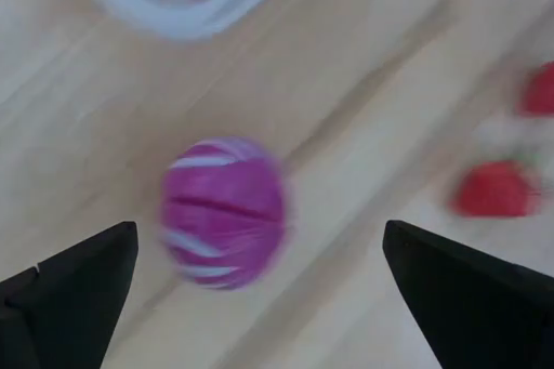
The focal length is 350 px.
If a sheet were pulled sideways across the picture so it covered the strawberry at (497, 193) before the purple-and-white striped ball, which side would it come from, right or left? -> Right
If someone pokes the right side of the strawberry at (497, 193) from the camera's perspective, does it slide closer or farther with respect to the purple-and-white striped ball? -> Closer
Which fits the blank to make this true, farther from or closer to: 'the purple-and-white striped ball is ___ the camera than the strawberry at (497, 193)'? -> Closer to
